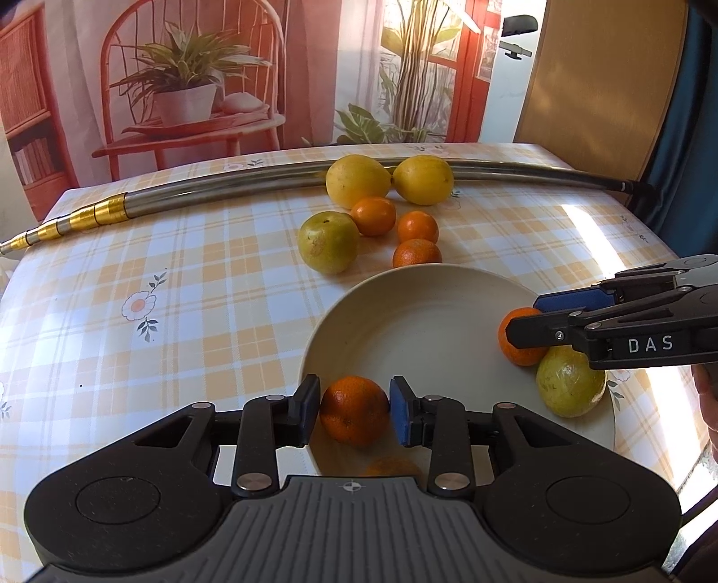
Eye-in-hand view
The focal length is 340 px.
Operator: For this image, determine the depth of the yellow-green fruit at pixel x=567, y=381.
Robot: 6 in.
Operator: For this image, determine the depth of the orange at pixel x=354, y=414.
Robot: 5 in.
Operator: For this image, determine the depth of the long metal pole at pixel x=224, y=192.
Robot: 12 in.
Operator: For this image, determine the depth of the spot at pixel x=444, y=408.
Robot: 4 in.
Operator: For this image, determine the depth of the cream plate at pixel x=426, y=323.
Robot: 9 in.
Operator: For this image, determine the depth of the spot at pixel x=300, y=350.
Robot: 8 in.
